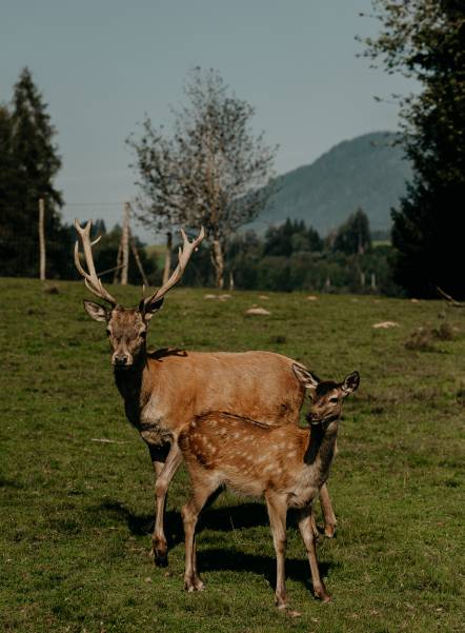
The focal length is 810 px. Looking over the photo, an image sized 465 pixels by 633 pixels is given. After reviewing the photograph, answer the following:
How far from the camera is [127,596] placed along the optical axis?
8672 millimetres

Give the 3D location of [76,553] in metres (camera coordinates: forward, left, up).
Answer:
(10.04, 1.94, -2.94)

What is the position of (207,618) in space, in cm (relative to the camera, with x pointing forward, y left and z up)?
(821, 25, -306)

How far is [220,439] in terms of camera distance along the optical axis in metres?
9.38

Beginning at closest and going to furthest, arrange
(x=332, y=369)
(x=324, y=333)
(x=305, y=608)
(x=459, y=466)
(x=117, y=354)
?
(x=305, y=608)
(x=117, y=354)
(x=459, y=466)
(x=332, y=369)
(x=324, y=333)

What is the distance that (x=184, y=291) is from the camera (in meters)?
35.4

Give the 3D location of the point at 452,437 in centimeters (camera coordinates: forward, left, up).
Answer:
(1611, -439, -241)

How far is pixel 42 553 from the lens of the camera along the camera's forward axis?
995 cm

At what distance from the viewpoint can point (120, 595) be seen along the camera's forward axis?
870 cm

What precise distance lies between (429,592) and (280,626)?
6.43 ft

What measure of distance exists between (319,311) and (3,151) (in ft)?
154

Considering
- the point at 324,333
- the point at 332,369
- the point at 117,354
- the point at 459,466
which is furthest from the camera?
the point at 324,333

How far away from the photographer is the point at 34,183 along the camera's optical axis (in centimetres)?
7288

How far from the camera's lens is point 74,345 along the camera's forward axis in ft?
79.9

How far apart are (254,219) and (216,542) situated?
172ft

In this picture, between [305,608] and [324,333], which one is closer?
[305,608]

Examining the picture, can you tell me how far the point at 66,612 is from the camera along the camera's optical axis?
8281mm

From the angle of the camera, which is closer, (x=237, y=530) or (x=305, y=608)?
(x=305, y=608)

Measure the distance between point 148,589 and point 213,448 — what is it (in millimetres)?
1694

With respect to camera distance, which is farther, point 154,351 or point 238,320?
point 238,320

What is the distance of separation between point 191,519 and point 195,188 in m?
52.6

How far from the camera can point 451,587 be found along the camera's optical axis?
912 cm

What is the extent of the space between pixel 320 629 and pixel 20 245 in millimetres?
40653
